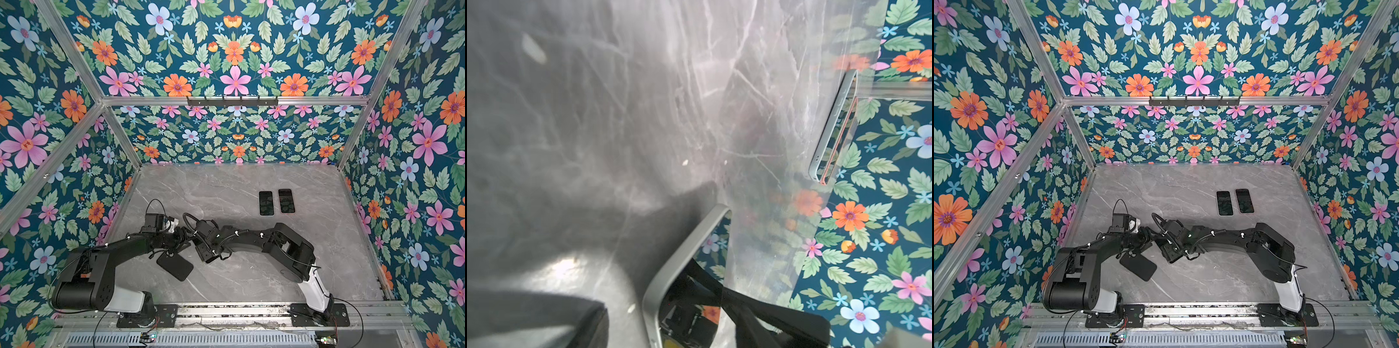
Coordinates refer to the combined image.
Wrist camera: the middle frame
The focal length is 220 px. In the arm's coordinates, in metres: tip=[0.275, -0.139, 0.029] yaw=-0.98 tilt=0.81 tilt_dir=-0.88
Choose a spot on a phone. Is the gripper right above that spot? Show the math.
Phone: at (678, 255)
Going straight down, the gripper lands at: (639, 292)
Gap right in the picture ~ 0.011 m
Gap up in the picture ~ 0.023 m
Picture right, in the arm's axes = (cos(yaw), sin(yaw)) = (cos(-0.98), sin(-0.98)) = (0.557, -0.830)
Picture up, in the arm's axes = (-sin(yaw), cos(yaw)) = (0.830, 0.557)
Move = gap right * picture right + gap up * picture up = 0.011 * (0.557, -0.830) + 0.023 * (0.830, 0.557) = (0.025, 0.004) m
New position = tip + move = (0.275, -0.139) + (0.025, 0.004) = (0.300, -0.135) m
Distance to move = sqrt(0.025**2 + 0.004**2) = 0.025 m
Lined up (within 0.02 m)? 0.025 >= 0.02, so no
